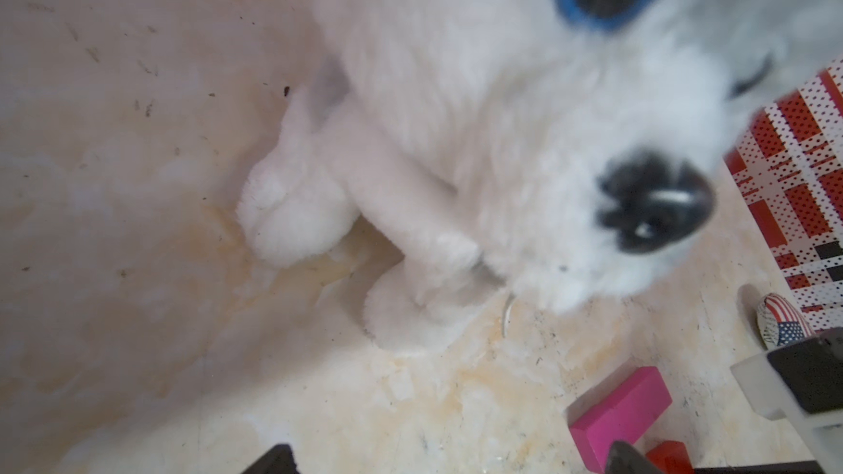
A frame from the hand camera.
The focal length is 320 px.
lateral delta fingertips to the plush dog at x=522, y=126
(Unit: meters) 0.012 m right
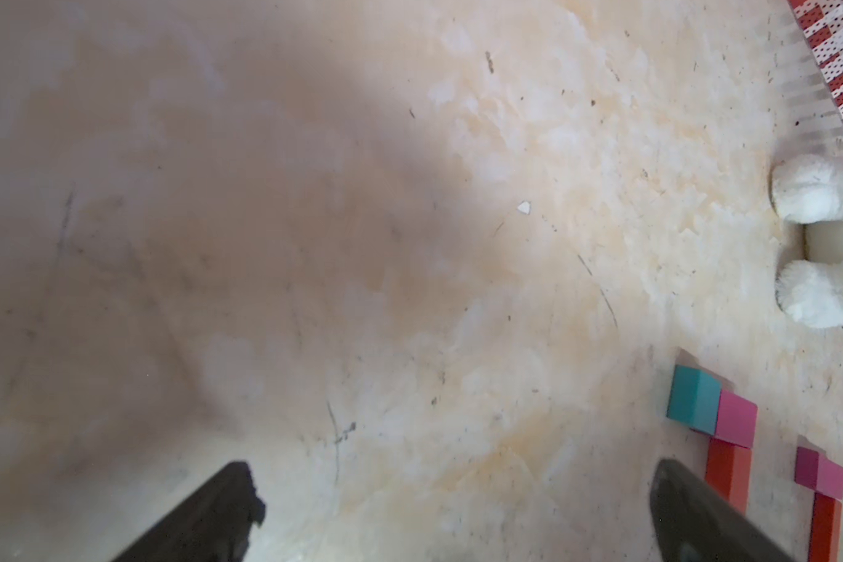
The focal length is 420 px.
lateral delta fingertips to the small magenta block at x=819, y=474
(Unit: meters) 0.325 m right
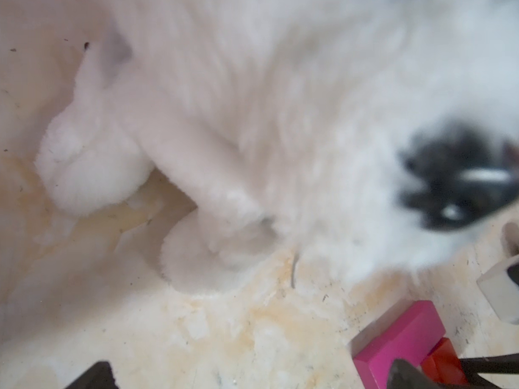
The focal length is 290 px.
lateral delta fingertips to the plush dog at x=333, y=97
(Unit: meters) 0.011 m right
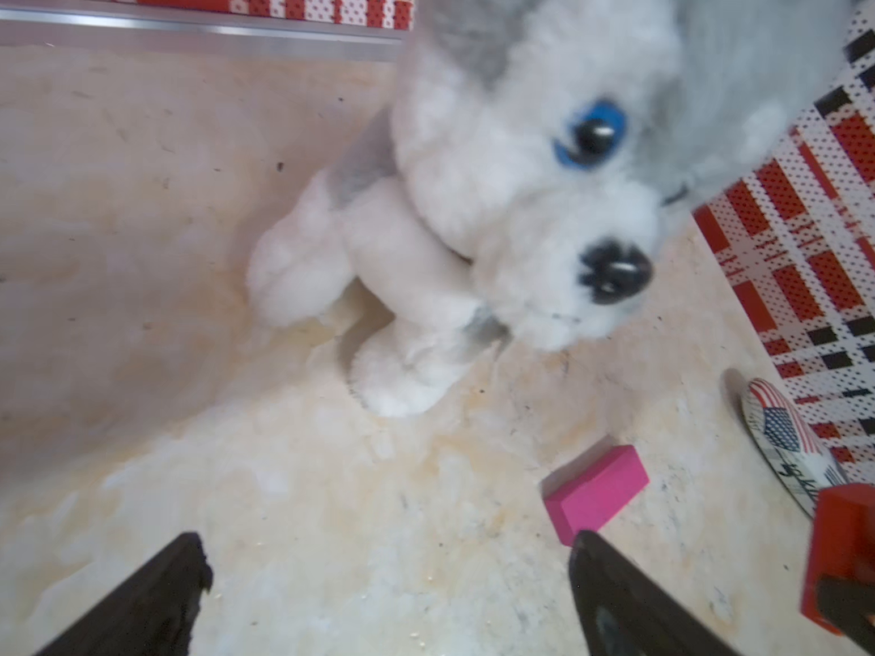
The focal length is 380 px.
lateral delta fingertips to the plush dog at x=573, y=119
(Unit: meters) 0.042 m right
